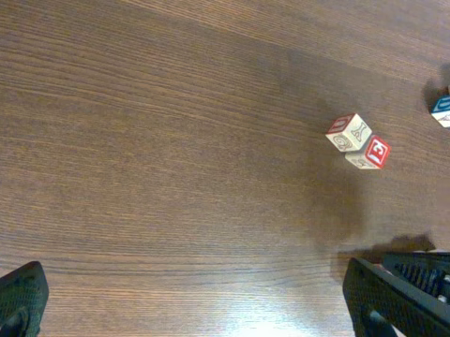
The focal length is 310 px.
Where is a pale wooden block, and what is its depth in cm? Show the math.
Position in the image: (350, 131)
Endpoints: (336, 120), (362, 146)
Span in pixels = √((362 - 336)² + (146 - 120)²) = 37 px
Actual span ≈ 4.1 cm
Distance = focal length · actual span / span in pixels = 310 · 4.1 / 37 = 34.4 cm
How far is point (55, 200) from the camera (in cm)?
27.8
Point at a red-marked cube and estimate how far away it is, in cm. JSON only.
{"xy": [368, 159], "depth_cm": 34.5}
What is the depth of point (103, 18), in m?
0.291
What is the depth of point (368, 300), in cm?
8.3
